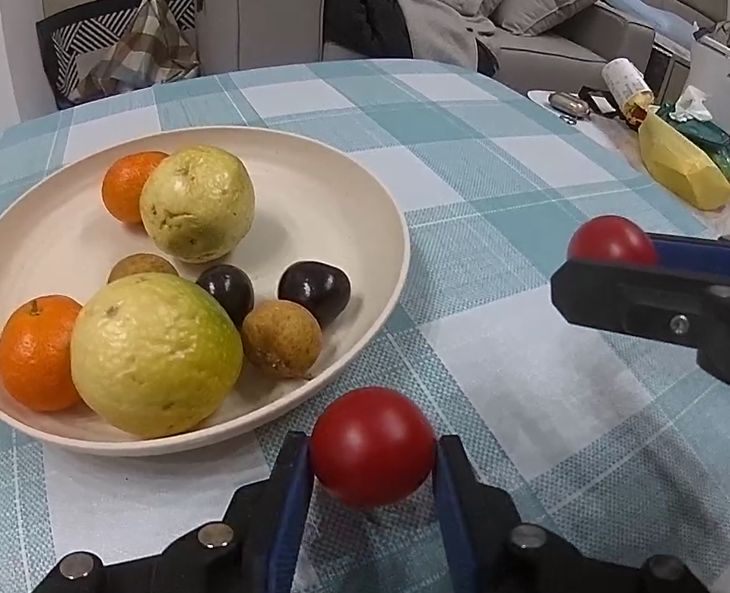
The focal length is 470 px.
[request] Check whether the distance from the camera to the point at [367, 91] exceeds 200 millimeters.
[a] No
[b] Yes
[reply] [b]
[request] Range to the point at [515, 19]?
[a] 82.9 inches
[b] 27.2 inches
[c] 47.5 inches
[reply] [c]
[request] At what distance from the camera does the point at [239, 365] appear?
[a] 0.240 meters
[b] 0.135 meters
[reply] [b]
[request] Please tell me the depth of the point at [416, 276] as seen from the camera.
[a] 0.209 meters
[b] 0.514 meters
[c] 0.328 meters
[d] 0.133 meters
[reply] [a]
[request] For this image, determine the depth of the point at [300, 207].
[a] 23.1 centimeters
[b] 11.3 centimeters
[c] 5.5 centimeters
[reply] [a]
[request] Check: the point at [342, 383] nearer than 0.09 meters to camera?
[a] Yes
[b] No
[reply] [b]
